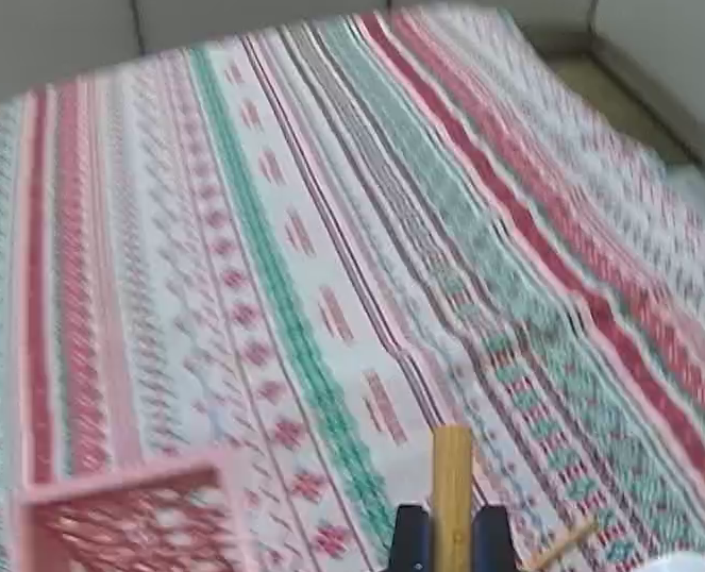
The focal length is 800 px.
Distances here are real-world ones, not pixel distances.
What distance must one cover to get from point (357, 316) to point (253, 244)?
0.086 metres

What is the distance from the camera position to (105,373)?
1.111ft

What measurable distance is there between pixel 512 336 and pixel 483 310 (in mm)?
28

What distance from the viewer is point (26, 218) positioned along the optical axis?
0.429 m

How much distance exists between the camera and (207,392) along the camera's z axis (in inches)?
12.97

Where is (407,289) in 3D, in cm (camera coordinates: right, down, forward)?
(3.1, 0.2, 37.6)

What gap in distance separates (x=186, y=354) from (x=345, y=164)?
181 mm

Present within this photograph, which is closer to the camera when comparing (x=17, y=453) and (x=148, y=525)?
(x=148, y=525)

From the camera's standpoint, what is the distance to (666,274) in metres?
0.381

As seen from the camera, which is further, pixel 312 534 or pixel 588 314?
pixel 588 314

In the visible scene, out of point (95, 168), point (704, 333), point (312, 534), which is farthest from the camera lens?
point (95, 168)

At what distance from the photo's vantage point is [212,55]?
1.872ft

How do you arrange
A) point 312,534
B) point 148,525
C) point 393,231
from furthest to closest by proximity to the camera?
1. point 393,231
2. point 312,534
3. point 148,525

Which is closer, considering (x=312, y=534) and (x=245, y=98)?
(x=312, y=534)

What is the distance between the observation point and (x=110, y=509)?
194 mm

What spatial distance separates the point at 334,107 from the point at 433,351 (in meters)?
0.245

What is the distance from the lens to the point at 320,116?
1.632 ft

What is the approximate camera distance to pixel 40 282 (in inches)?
15.24

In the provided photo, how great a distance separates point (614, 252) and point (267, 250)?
0.214 m

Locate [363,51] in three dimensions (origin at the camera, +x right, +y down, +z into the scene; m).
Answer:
(0.004, -0.208, 0.567)

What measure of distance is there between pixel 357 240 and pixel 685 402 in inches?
8.31

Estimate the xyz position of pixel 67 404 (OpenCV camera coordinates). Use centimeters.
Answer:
(-15.2, 5.8, 32.5)

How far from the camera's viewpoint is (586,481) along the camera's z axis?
289 millimetres
